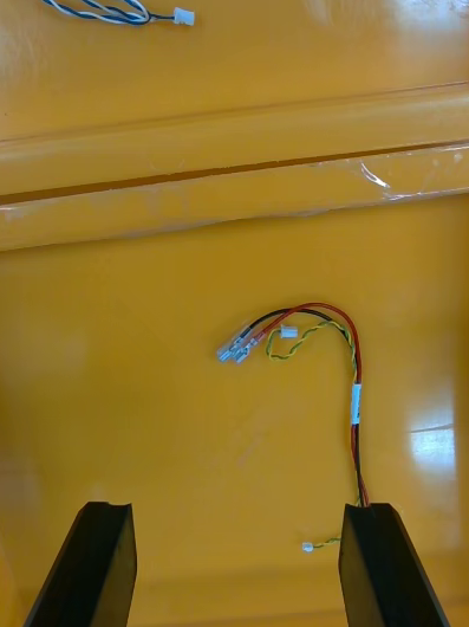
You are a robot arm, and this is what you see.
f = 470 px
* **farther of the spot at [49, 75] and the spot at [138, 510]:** spot at [138, 510]
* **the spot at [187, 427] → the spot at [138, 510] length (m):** 0.064
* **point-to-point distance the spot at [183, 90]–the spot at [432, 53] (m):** 0.109
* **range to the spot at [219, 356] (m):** 0.242
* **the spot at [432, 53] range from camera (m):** 0.192
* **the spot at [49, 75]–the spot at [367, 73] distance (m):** 0.138
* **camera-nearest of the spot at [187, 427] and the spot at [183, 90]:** spot at [183, 90]
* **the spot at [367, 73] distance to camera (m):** 0.195
